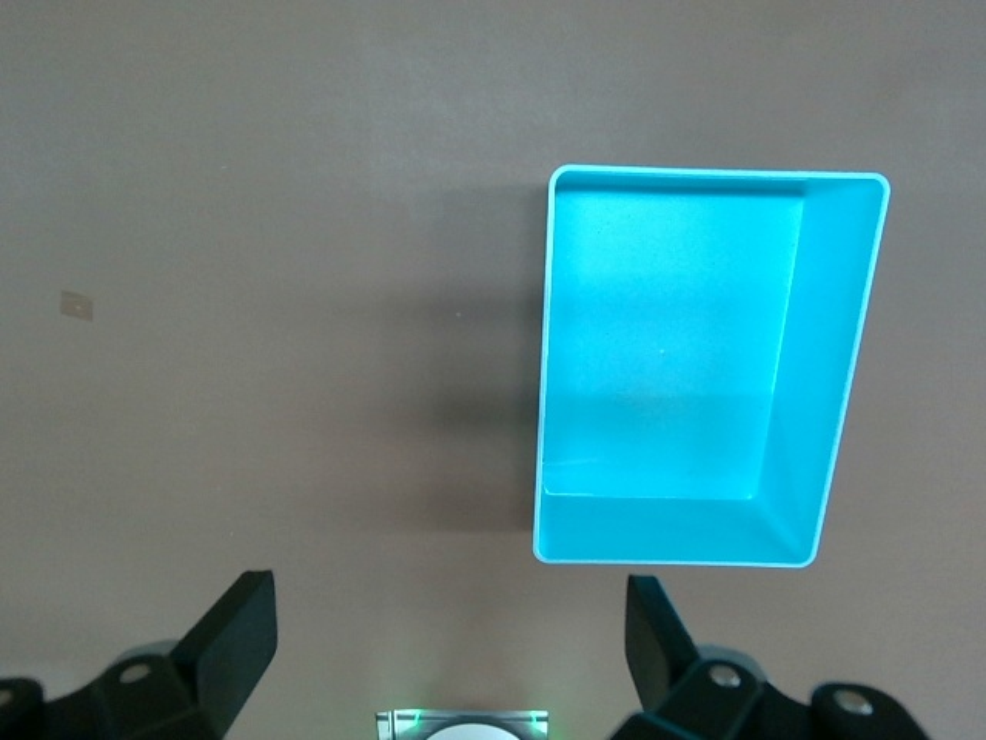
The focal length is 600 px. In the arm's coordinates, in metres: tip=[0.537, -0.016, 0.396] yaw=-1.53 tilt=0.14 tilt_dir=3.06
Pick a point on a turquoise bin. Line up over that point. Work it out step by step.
Turquoise bin: at (706, 292)
Where the gripper would land: (487, 326)
Offset right in the image ~ 0.198 m
Offset up in the image ~ 0.029 m
Image right, in the arm's axes = (cos(yaw), sin(yaw)) = (cos(-1.53), sin(-1.53)) = (0.041, -0.999)
Image up, in the arm's axes = (-sin(yaw), cos(yaw)) = (0.999, 0.041)
Move = offset right * image right + offset up * image up = 0.198 * (0.041, -0.999) + 0.029 * (0.999, 0.041) = (0.037, -0.197) m
Target = tip + move = (0.537, -0.016) + (0.037, -0.197) = (0.574, -0.213) m
Distance to move = sqrt(0.037**2 + (-0.197)**2) = 0.200 m
Lined up before the move (within 0.02 m)? 0.200 >= 0.02, so no
